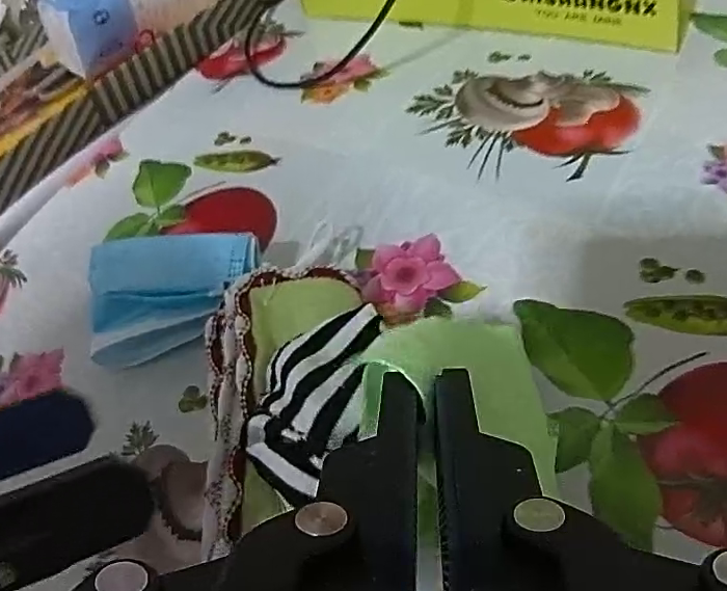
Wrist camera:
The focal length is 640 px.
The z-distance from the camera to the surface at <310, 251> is 11.0 inches.
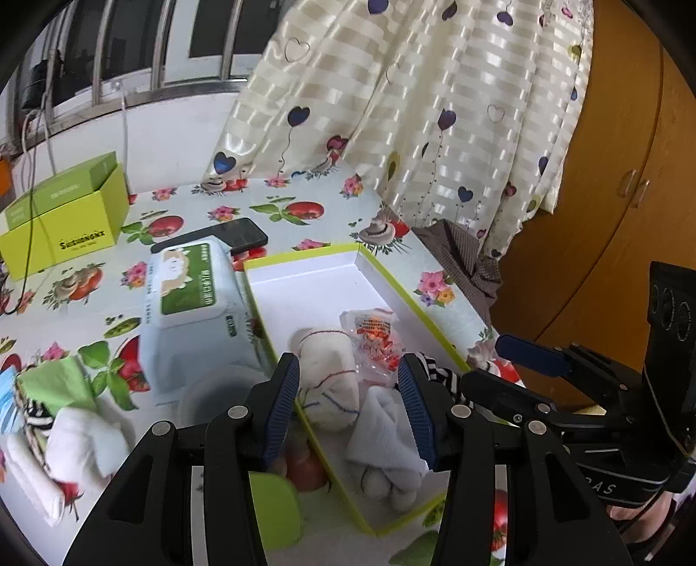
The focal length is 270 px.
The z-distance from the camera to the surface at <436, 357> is 10.2 inches.
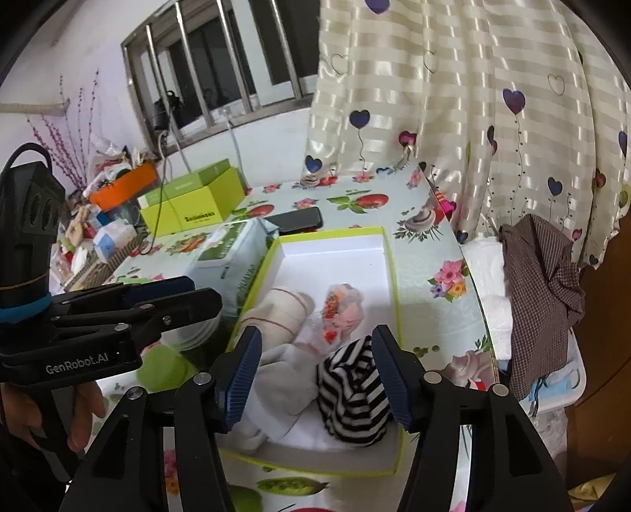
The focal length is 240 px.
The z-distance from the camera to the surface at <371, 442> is 5.4 inches.
